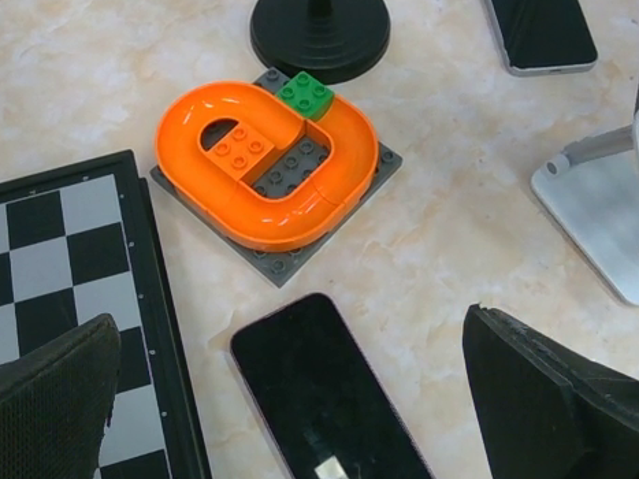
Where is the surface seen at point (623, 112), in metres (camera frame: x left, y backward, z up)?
(-0.227, -0.449, 0.095)

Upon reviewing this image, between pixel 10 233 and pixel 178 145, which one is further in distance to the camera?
pixel 178 145

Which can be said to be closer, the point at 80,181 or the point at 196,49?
the point at 80,181

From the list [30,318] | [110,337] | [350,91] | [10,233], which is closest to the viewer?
[110,337]

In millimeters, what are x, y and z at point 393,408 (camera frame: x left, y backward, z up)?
(-43, -348, -99)

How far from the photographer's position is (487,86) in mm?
460

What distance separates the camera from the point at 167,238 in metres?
0.404

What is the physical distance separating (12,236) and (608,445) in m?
0.363

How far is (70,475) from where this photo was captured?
111 mm

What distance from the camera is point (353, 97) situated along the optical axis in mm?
456

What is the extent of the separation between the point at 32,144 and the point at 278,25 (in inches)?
8.27

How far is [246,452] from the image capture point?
1.126 ft

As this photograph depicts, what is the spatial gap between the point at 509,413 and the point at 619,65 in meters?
0.434

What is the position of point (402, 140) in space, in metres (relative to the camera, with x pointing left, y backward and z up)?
(-0.061, -0.439, 0.073)

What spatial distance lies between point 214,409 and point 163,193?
6.21 inches

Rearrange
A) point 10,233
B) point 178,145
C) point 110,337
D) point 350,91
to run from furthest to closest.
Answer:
point 350,91 > point 178,145 > point 10,233 > point 110,337

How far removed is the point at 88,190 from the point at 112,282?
0.224ft

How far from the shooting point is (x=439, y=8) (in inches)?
19.52

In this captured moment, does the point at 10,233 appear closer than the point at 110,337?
No

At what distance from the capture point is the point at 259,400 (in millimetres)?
349

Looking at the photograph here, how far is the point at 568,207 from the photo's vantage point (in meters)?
0.410

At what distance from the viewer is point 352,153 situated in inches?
16.02

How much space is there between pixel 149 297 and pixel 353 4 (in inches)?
11.32
